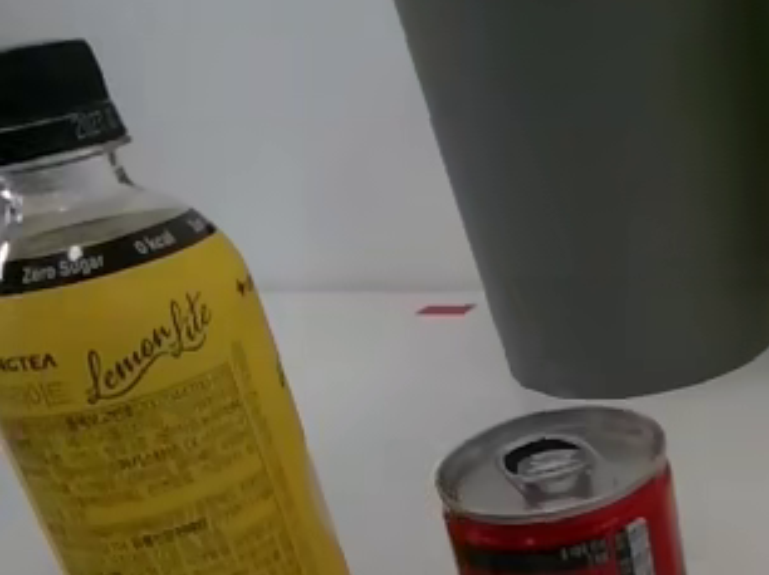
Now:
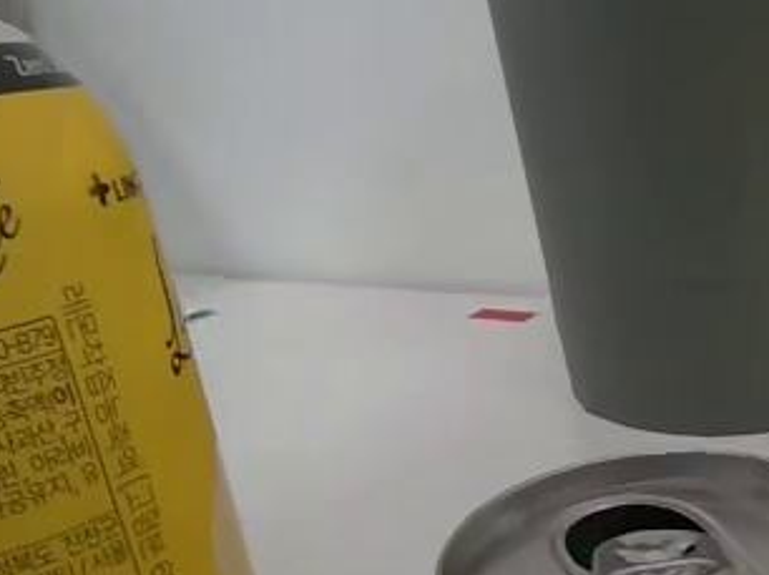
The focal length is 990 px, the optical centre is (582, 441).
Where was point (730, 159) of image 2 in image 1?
[615, 183]
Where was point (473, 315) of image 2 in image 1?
[420, 311]
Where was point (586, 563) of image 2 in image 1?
[515, 470]
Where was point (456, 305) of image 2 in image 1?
[405, 303]
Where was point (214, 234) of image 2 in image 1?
hidden
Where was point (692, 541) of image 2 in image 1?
[572, 454]
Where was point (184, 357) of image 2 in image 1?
[284, 376]
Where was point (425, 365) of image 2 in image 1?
[387, 358]
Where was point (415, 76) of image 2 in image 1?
[352, 105]
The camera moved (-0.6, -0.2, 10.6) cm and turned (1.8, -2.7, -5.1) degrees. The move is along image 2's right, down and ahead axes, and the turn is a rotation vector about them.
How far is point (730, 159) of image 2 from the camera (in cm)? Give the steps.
In image 1: (615, 183)
Lens distortion: small
Without the rotation = (615, 183) rotated by (-1.8, 2.7, 5.1) degrees = (683, 221)
Shift in y = 221 - 159 = 62 px
Pixels from centre = 221 - 441 = -220 px
Depth = (focal length · move down - pixels from centre · move ahead) / shift = (990 · (-0.2) - (-220) · 10.6) / 62 = (-198 - (-2332)) / 62 = 2134 / 62 = 34.4 cm
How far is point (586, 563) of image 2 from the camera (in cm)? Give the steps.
In image 1: (515, 470)
Lens distortion: small
Without the rotation = (515, 470) rotated by (-1.8, 2.7, 5.1) degrees = (558, 497)
Shift in y = 497 - 563 = -66 px
Pixels from centre = 497 - 441 = 56 px
Depth = (focal length · move down - pixels from centre · move ahead) / shift = (990 · (-0.2) - 56 · 10.6) / (-66) = (-198 - 593.6) / (-66) = -791.6 / (-66) = 12.0 cm
